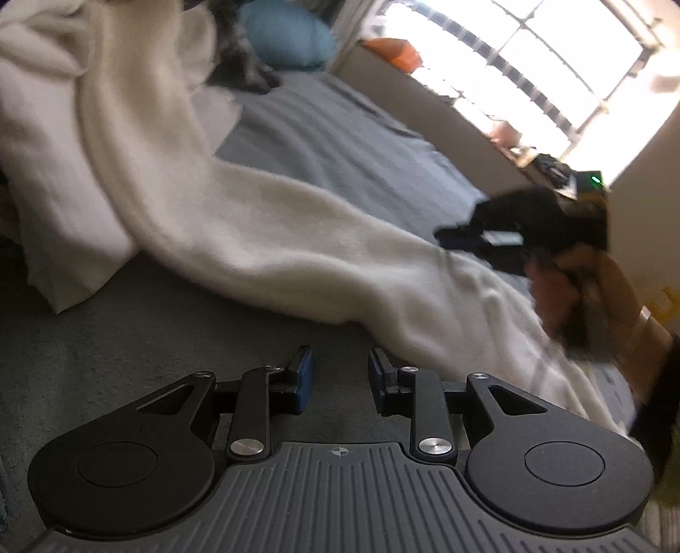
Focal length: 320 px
- the spot at (238, 297) camera depth: 7 in
- the spot at (489, 141) camera depth: 52 in
- the spot at (288, 271) camera depth: 8 in
- the spot at (167, 238) camera depth: 6 in
- the spot at (508, 400) camera depth: 3 in
